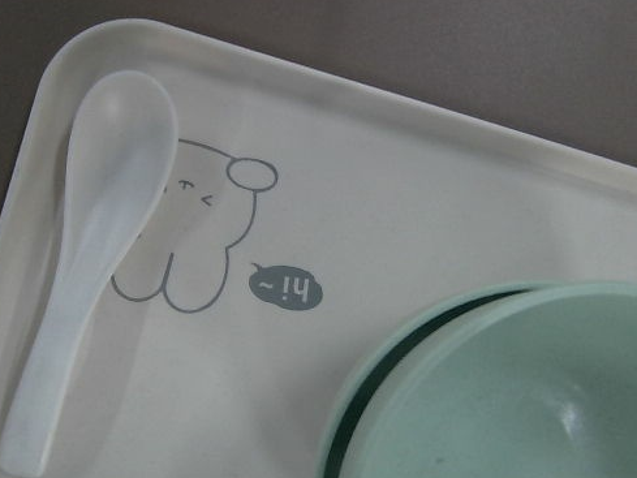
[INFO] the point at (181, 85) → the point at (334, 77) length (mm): 57
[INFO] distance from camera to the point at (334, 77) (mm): 224
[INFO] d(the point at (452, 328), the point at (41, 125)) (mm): 156
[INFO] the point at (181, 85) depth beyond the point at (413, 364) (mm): 36
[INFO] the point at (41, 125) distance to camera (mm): 209
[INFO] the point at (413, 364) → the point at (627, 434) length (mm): 77
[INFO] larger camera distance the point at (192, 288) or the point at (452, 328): point at (192, 288)
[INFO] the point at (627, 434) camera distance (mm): 200
